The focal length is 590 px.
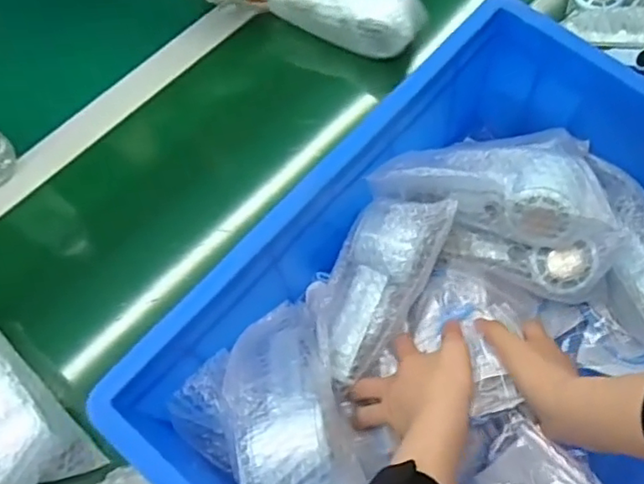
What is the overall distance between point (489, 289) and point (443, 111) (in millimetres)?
170

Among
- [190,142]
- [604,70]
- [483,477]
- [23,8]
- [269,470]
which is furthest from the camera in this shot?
[190,142]

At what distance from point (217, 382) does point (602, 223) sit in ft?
1.05

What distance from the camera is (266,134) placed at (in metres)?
1.23

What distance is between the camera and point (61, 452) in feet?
1.67

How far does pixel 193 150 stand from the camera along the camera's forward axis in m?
1.15

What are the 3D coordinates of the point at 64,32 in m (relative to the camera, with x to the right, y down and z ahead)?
(-0.368, -0.300, 0.923)

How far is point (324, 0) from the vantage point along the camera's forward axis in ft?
2.27

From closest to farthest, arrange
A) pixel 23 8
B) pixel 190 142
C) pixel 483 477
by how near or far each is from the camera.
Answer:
1. pixel 483 477
2. pixel 23 8
3. pixel 190 142

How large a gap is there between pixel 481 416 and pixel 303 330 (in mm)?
178

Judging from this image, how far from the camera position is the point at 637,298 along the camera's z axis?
1.579 ft

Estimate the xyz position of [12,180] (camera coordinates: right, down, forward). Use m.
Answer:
(-0.328, -0.063, 0.676)

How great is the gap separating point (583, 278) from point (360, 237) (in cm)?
19.6

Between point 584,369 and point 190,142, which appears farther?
point 190,142

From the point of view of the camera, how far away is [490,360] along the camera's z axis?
1.453 ft

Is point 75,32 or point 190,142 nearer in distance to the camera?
point 75,32

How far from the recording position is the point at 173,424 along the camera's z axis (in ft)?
1.56

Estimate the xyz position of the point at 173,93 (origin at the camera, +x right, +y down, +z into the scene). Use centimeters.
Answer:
(-25.9, -26.2, 111.0)

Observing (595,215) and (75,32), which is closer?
(595,215)

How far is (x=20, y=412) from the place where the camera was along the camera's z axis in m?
0.50

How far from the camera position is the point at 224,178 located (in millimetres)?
1199

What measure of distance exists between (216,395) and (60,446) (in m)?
0.16

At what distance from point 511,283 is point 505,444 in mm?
149
